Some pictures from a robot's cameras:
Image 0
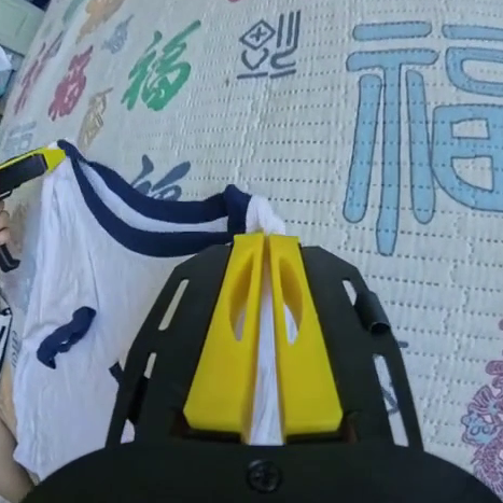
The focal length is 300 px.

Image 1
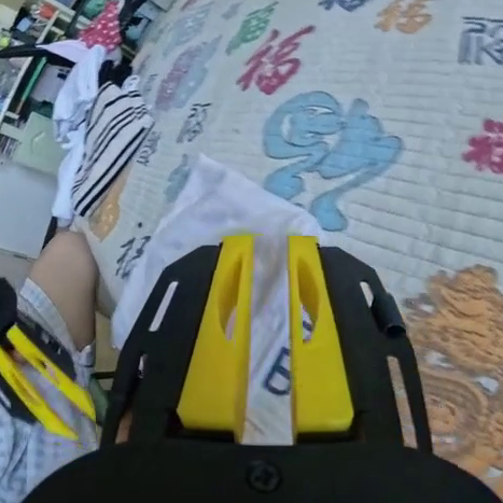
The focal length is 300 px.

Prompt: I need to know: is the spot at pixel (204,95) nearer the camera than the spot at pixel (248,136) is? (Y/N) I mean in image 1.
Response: N.

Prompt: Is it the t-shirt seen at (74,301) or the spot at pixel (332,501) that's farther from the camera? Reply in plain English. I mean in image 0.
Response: The t-shirt seen at (74,301) is further.

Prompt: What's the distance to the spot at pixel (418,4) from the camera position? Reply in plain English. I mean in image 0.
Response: 6 inches from the camera.

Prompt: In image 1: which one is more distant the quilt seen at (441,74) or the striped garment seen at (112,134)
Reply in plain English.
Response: The striped garment is more distant.

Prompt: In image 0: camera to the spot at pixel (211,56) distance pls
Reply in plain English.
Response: About 9 inches from the camera.

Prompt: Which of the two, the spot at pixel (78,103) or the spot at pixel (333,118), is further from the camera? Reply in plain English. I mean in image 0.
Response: The spot at pixel (78,103) lies farther out.

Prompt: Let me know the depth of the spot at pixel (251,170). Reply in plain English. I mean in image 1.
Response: Maybe 12 inches.

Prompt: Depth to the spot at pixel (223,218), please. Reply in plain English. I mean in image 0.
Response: Roughly 8 inches.

